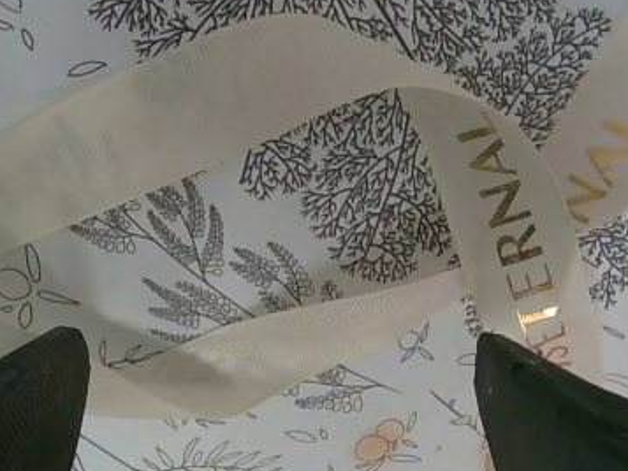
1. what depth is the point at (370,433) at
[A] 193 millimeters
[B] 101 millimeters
A
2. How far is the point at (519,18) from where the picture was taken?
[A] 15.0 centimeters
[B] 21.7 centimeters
A
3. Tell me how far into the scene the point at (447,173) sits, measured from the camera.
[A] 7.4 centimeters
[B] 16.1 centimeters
B
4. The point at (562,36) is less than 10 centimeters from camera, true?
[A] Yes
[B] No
B
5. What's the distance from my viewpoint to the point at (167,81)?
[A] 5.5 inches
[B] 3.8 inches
A
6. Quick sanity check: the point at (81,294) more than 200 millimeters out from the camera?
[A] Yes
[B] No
B
